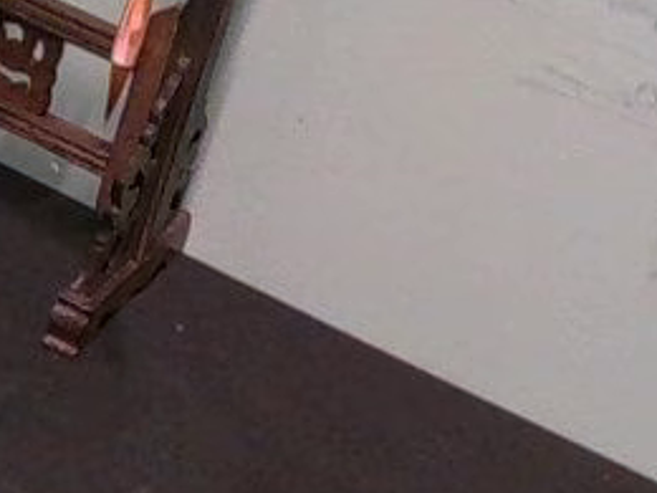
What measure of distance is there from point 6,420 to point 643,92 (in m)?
0.255

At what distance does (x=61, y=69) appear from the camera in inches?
17.57

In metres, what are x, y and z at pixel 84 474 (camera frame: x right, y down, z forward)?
(-0.078, 0.073, 0.322)

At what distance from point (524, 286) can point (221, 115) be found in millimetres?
147

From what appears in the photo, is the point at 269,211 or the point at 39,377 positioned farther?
the point at 269,211

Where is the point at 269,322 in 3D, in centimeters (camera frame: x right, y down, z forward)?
(-2.5, 3.2, 43.1)

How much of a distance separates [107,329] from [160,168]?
6.7 centimetres

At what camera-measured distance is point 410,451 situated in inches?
15.25

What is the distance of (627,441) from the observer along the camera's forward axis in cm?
42.2

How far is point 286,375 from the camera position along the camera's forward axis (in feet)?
1.323

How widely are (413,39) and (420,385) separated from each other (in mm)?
146

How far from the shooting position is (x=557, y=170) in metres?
0.390

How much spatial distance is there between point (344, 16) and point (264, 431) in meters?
0.164

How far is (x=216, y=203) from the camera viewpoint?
44.2 centimetres

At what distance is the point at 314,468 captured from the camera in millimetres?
361

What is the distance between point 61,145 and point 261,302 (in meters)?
0.112

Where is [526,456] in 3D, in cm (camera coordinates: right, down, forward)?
(8.2, 8.6, 41.0)

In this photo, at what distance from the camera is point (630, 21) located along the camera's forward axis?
0.361m

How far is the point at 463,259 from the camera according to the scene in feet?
1.362
